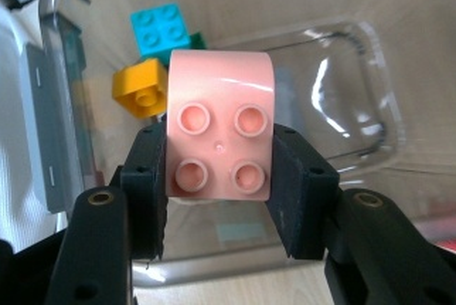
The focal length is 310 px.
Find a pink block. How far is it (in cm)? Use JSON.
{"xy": [221, 135], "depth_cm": 10.2}
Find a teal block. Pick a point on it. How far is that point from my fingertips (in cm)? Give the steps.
Where the fingertips would meet: pixel (209, 152), depth ~ 11.2 cm
Teal block: pixel (160, 29), depth ~ 19.2 cm
Forward = object depth - fingertip depth = 19.2 - 11.2 = 8.0 cm
Right of the fingertips ~ -2.4 cm
Down from the fingertips ~ -7.2 cm
Straight-line distance = sqrt(forward**2 + right**2 + down**2) = sqrt(8.0**2 + (-2.4)**2 + (-7.2)**2) = 11.0 cm
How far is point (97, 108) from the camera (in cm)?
27.2
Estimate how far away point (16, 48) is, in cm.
31.0
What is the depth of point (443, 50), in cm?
24.7
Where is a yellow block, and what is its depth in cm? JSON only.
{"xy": [142, 88], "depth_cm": 18.4}
